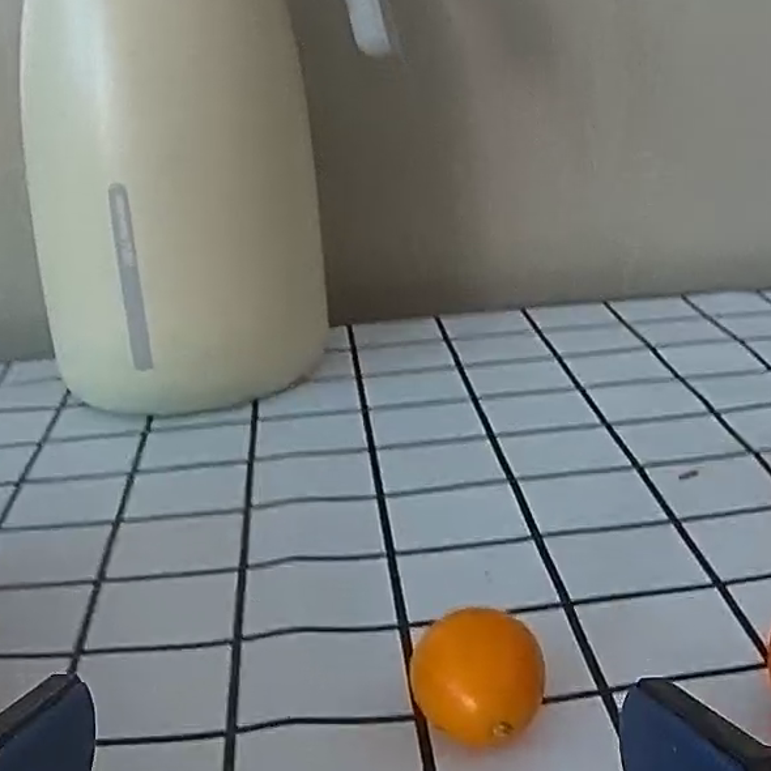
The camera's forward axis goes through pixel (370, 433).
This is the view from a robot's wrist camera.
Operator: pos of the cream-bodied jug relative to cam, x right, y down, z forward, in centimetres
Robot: (-8.3, -16.0, 37.7)
